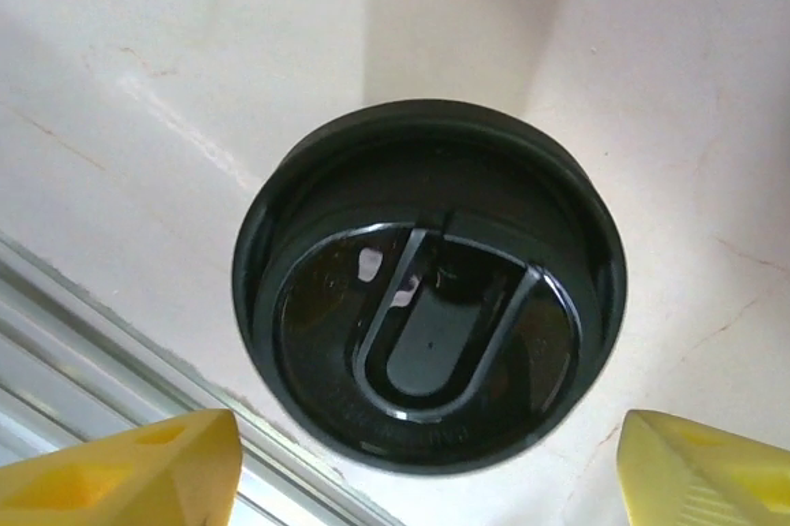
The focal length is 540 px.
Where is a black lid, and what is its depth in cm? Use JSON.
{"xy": [429, 264], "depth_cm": 9.8}
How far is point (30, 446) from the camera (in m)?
0.278
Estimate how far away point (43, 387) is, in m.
0.265
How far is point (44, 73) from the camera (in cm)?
20.9
